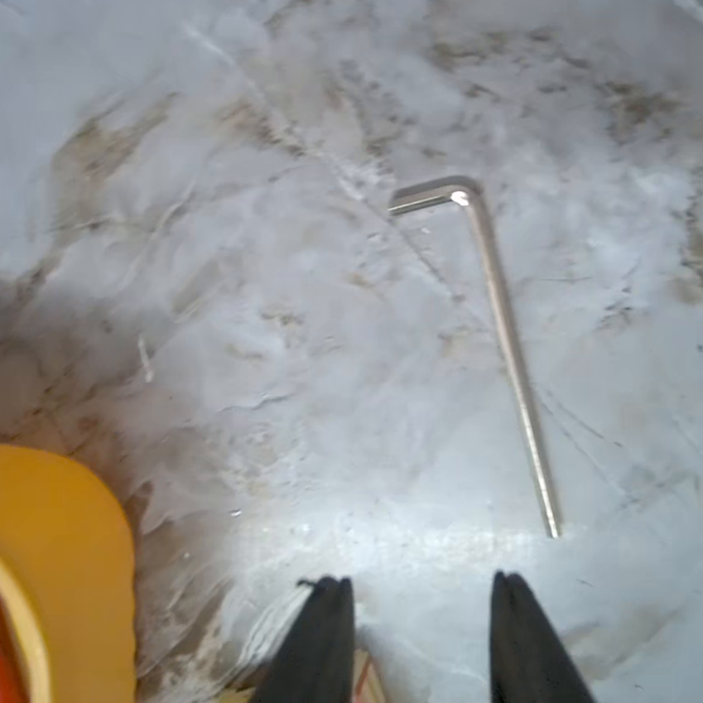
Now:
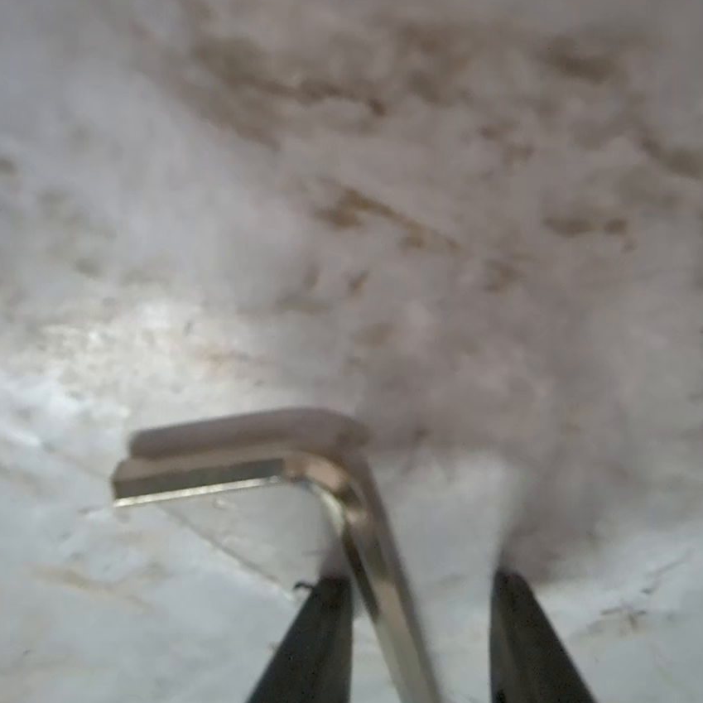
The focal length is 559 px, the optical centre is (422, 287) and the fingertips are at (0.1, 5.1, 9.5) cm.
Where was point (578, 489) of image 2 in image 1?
[575, 217]
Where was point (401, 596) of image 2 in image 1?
[501, 294]
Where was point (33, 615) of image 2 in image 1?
[335, 308]
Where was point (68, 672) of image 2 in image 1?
[341, 356]
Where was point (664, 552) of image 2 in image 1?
[627, 260]
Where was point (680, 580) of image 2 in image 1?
[641, 281]
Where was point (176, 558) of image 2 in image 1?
[402, 266]
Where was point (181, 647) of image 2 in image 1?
[397, 335]
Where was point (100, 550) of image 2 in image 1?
[372, 261]
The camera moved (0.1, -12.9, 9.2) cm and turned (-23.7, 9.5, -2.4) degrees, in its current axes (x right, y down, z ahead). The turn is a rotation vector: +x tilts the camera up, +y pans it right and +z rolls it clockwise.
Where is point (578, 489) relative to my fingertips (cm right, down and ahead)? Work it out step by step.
In image 1: (575, 217)
Lens distortion: small
Without the rotation = (575, 217) rotated by (23.7, -9.5, 2.4) degrees = (501, -34)
Disparity in y = -34 - 489 = -523 px
Pixels from centre = -34 - 287 = -321 px
Depth = (focal length * move down - pixels from centre * move ahead) / disparity = (559 * (-12.9) - (-321) * 9.2) / (-523) = (-7211.1 - (-2953.2)) / (-523) = -4257.9 / (-523) = 8.1 cm
Right of the camera = (x - centre x) * depth / focal length = (578 - 422) * 8.1 / 559 = 2.3 cm
Down from the camera = (y - centre y) * depth / focal length = (489 - 287) * 8.1 / 559 = 2.9 cm
From the fingertips = (right, down, depth) - fingertips = (2.3, 2.9, 8.1) - (0.1, 5.1, 9.5) = (2.2, -2.2, -1.4) cm
Is that point where the fingertips would close? no
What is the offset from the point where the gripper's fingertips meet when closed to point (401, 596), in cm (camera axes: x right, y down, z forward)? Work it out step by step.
In image 1: (501, 294)
Lens distortion: small
Without the rotation = (501, 294) rotated by (23.7, -9.5, 2.4) degrees = (414, 52)
Disparity in y = 52 - 596 = -544 px
Pixels from centre = 52 - 287 = -235 px
Depth = (focal length * move down - pixels from centre * move ahead) / disparity = (559 * (-12.9) - (-235) * 9.2) / (-544) = (-7211.1 - (-2162)) / (-544) = -5049.1 / (-544) = 9.3 cm
Right of the camera: about -0.3 cm
Down from the camera: about 4.8 cm
From the fingertips = (right, down, depth) - fingertips = (-0.3, 4.8, 9.3) - (0.1, 5.1, 9.5) = (-0.4, -0.3, -0.2) cm
Is that point where the fingertips would close? yes
